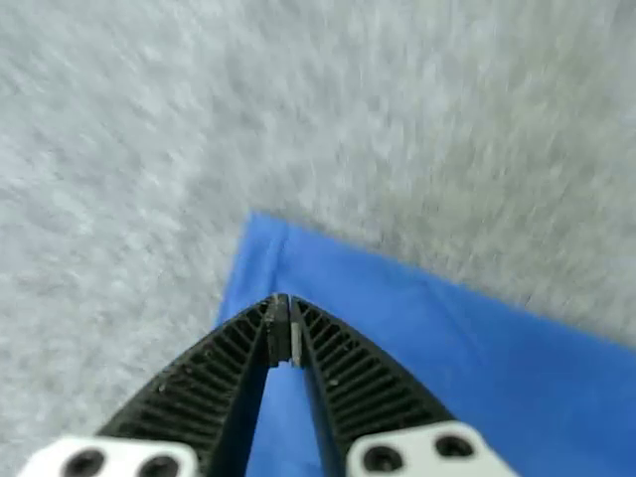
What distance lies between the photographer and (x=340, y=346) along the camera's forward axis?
4.04 inches

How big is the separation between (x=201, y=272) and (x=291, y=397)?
63mm

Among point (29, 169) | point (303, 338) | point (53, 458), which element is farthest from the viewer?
point (29, 169)

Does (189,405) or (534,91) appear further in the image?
(534,91)

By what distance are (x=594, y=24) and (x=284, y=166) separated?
136mm

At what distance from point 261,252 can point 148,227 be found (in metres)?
0.047

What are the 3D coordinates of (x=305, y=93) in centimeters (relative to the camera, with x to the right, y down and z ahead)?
(0.0, -5.7, 18.5)

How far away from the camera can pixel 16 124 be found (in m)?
0.181

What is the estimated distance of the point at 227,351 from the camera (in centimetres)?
10.5

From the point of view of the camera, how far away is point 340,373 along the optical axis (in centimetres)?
9.5

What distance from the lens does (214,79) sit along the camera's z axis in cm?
18.2

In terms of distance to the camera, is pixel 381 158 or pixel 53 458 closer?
pixel 53 458

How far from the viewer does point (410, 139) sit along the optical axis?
18.7 centimetres

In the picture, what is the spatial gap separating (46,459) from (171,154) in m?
0.131

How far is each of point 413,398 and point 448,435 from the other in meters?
0.011

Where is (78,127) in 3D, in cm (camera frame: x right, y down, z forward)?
(-9.1, -4.2, 18.2)

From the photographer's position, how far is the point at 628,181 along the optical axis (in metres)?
0.188

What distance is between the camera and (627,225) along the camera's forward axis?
191mm

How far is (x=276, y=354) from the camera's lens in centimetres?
12.1

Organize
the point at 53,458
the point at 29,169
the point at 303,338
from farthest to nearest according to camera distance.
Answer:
the point at 29,169 > the point at 303,338 > the point at 53,458

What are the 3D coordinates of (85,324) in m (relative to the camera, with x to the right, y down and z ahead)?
(-0.091, 0.038, 0.187)

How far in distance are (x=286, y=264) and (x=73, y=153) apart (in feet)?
0.317
